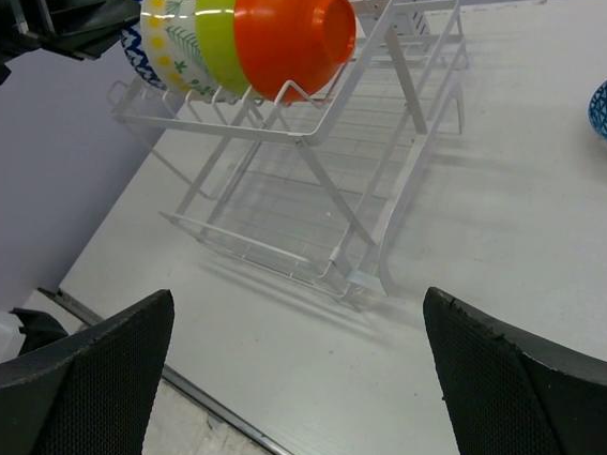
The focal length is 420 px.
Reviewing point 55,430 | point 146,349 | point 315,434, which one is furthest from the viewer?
point 315,434

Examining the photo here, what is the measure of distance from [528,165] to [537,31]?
0.755 feet

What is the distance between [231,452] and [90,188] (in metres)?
0.624

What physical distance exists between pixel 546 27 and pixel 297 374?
57.4 cm

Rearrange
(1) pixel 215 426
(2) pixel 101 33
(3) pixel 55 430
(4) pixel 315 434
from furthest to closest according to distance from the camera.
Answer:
1. (1) pixel 215 426
2. (4) pixel 315 434
3. (2) pixel 101 33
4. (3) pixel 55 430

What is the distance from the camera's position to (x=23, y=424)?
6.7 cm

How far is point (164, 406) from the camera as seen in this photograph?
21.36 inches

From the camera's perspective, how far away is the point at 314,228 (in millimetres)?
588

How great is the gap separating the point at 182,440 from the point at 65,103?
0.646 meters

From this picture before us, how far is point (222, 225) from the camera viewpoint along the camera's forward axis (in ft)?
2.217

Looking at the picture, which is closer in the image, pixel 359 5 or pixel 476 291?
pixel 359 5

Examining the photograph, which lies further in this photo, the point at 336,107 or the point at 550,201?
the point at 550,201

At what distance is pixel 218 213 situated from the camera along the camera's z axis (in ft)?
2.258

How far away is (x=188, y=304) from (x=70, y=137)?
0.442 meters

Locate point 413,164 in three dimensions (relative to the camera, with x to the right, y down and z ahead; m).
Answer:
(0.128, -0.073, 0.489)

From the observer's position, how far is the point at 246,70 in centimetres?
32.4

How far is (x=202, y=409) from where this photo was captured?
0.517m

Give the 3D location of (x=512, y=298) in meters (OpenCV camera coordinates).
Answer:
(0.213, 0.072, 0.427)

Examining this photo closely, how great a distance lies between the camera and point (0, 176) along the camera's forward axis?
732mm

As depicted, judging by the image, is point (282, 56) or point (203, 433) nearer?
point (282, 56)

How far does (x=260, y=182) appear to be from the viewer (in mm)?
686

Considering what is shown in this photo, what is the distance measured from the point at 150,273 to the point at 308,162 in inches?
17.90

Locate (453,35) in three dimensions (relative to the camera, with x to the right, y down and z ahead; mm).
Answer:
(209, -267, 587)
